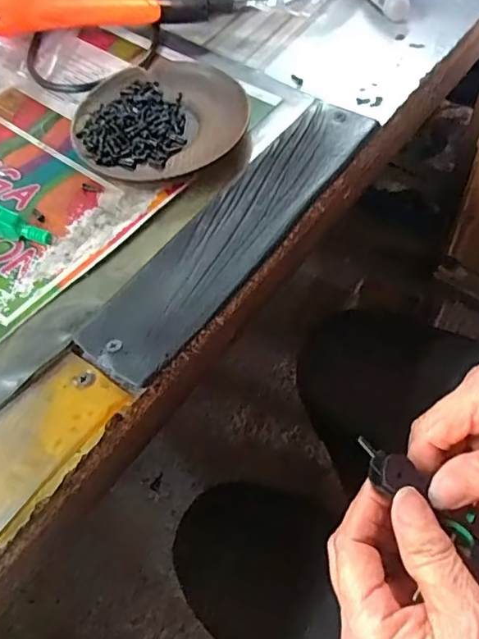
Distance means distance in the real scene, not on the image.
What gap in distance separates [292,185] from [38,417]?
189 millimetres

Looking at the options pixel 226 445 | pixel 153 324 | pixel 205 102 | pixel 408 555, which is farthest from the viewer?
pixel 226 445

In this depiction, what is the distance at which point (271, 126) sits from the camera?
0.355 m

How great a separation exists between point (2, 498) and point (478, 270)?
26.49 inches

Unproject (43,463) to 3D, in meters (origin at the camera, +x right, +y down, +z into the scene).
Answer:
(-0.090, 0.066, 0.242)

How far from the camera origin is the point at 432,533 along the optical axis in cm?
22.0

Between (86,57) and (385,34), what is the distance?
0.776ft

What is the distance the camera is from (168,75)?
1.223ft

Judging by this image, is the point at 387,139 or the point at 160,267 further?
the point at 387,139

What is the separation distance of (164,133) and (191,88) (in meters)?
0.046

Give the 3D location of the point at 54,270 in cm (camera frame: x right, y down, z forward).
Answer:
(-10.6, -2.8, 30.2)

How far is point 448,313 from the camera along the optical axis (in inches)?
29.52

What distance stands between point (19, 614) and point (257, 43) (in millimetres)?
797

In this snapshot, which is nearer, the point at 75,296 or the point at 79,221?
the point at 75,296

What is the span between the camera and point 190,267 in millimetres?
284

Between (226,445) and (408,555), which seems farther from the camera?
(226,445)

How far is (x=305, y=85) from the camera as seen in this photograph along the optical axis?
1.237ft

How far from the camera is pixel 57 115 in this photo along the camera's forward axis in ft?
1.257

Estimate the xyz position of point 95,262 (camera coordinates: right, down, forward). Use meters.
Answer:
(-0.082, -0.033, 0.301)

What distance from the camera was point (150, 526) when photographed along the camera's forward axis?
0.852 meters

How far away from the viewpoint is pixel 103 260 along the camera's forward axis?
301 mm

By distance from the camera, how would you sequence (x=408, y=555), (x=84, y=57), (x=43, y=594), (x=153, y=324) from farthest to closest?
1. (x=43, y=594)
2. (x=84, y=57)
3. (x=153, y=324)
4. (x=408, y=555)

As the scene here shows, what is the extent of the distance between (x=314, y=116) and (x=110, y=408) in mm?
223
